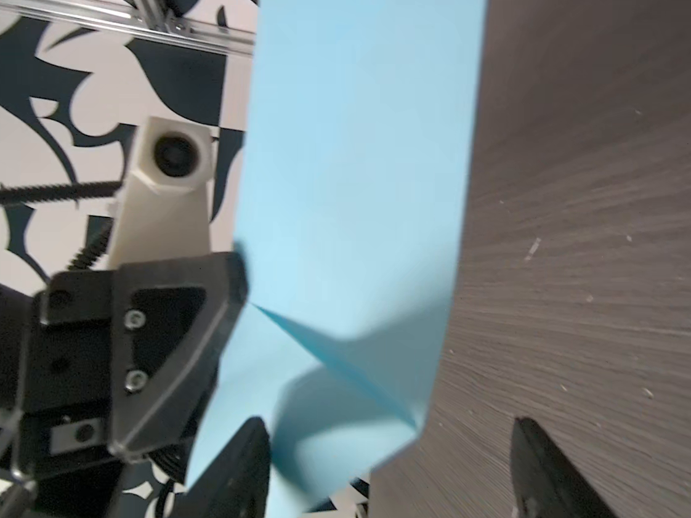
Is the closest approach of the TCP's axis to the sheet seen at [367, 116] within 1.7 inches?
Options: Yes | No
No

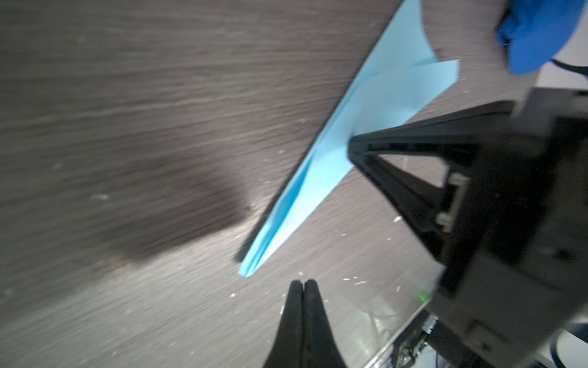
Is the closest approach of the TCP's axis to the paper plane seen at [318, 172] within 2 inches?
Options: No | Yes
Yes

